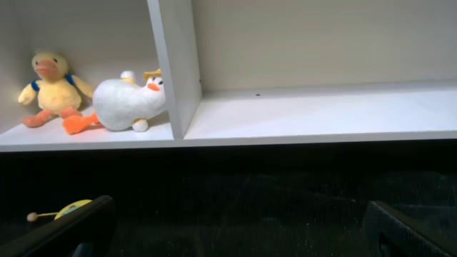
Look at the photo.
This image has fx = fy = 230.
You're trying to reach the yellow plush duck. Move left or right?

Left, that's it.

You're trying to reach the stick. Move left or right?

Left, that's it.

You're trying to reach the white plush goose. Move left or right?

Left, that's it.

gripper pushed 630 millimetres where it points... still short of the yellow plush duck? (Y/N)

N

